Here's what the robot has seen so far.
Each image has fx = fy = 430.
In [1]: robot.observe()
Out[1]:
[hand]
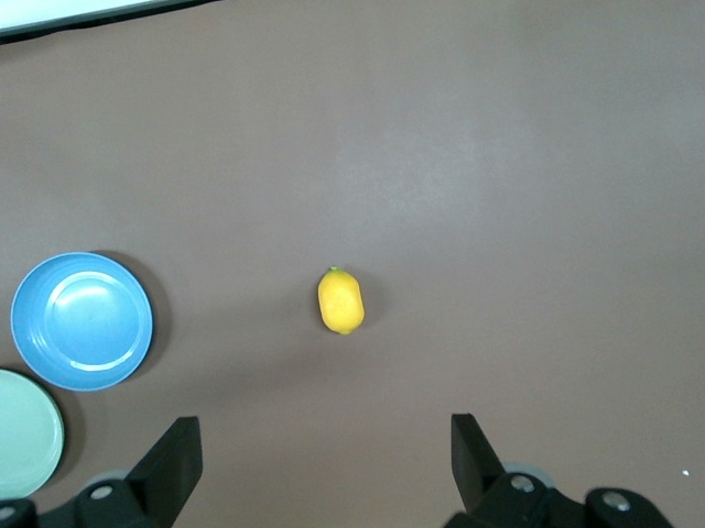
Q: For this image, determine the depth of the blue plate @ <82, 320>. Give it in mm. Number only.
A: 608
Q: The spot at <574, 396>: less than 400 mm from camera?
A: No
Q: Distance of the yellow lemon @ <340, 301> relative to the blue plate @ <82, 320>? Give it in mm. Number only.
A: 379
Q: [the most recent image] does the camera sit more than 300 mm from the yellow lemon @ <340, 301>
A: Yes
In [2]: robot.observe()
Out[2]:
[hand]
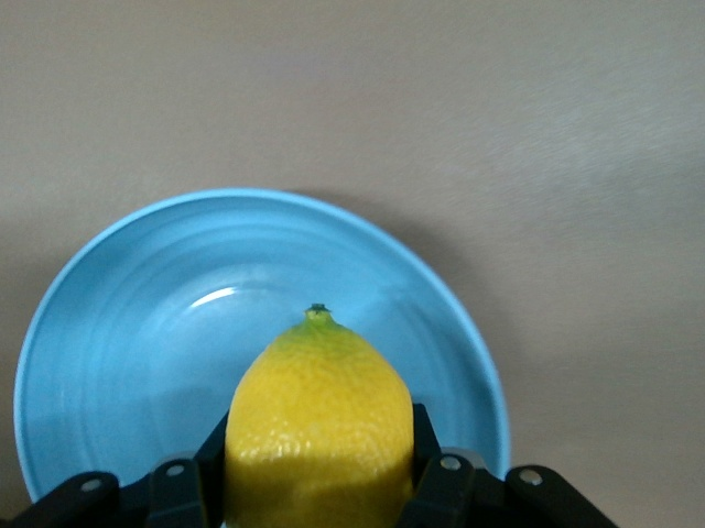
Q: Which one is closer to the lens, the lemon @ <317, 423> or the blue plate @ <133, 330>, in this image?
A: lemon
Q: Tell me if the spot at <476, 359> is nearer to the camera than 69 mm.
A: No
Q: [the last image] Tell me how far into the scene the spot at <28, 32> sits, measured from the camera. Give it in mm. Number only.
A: 184
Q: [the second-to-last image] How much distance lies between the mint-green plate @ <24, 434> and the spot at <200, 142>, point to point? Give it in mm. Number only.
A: 501
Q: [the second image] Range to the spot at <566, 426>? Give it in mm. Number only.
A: 175
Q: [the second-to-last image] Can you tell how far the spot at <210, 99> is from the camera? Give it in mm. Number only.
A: 593
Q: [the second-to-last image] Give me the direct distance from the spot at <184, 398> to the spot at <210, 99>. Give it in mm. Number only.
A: 433
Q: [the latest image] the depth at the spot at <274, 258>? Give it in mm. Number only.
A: 170
